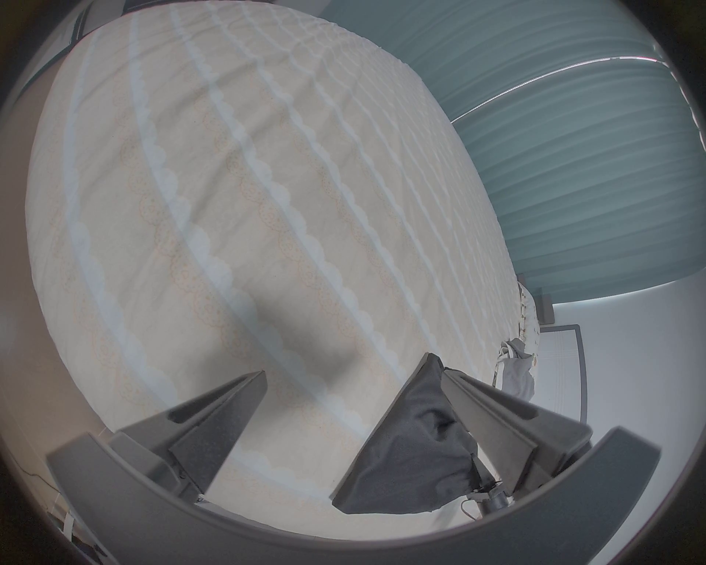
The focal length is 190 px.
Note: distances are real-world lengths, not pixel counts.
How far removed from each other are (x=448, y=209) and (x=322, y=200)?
1.081 feet

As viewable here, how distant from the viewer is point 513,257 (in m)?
1.29

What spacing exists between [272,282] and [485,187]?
1.62m

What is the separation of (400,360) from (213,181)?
0.26 metres

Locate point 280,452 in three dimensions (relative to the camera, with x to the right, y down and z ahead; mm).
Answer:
(-56, 133, 113)

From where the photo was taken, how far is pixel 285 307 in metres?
0.14

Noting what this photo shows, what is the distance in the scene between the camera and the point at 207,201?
4.44 inches

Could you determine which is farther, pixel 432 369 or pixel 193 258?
pixel 432 369

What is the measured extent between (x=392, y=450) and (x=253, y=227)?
0.858ft

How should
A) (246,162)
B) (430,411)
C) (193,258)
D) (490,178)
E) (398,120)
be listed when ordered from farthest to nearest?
1. (490,178)
2. (398,120)
3. (430,411)
4. (246,162)
5. (193,258)

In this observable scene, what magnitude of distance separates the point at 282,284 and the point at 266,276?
0.046 ft

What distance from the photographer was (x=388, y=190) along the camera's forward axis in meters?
0.25

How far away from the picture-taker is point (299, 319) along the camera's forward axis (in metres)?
0.15

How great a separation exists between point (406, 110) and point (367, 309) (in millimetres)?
531

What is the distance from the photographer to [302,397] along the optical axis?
0.14 m

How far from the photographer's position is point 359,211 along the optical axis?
0.683ft

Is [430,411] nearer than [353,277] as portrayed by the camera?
No

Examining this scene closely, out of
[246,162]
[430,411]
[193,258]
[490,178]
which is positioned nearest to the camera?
[193,258]

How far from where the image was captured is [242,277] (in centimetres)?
12.4

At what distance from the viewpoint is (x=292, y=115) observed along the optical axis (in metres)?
0.17

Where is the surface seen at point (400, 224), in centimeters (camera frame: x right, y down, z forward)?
(6.6, -8.0, 25.3)

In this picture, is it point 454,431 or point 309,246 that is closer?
point 309,246

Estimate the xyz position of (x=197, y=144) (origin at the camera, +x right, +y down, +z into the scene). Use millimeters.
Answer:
(-127, -114, 108)
